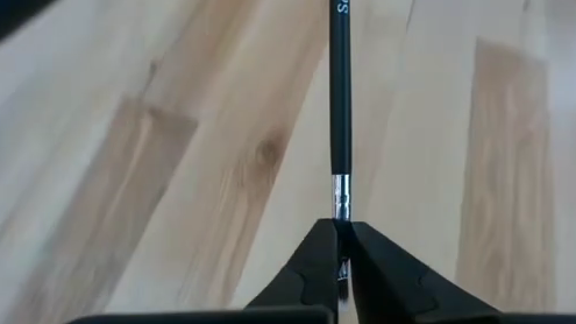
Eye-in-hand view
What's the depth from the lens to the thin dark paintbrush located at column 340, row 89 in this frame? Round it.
Looks like 10 cm.
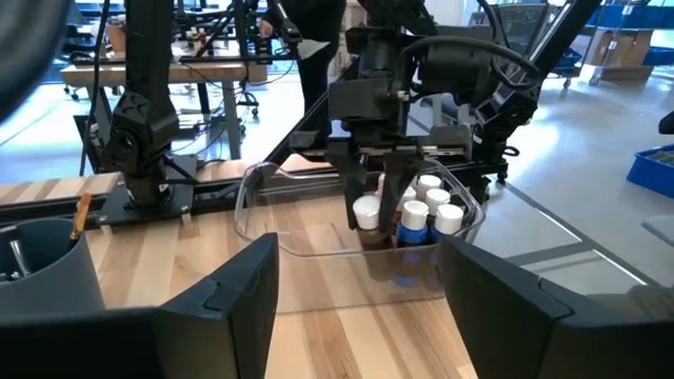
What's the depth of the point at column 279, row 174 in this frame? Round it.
Looks like 51 cm.
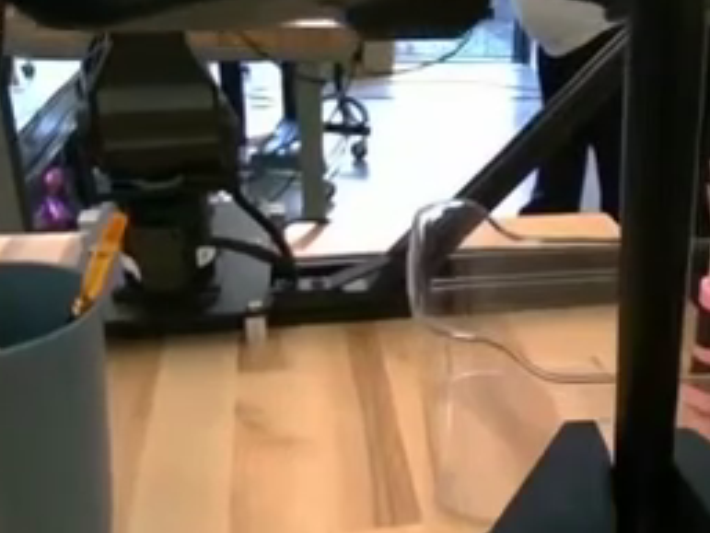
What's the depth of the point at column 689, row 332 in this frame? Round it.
Looks like 51 cm.
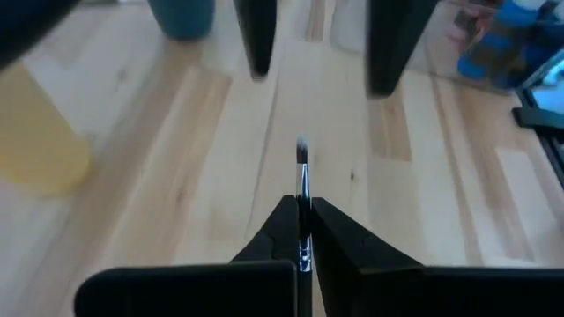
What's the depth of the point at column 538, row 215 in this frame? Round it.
Looks like 24 cm.
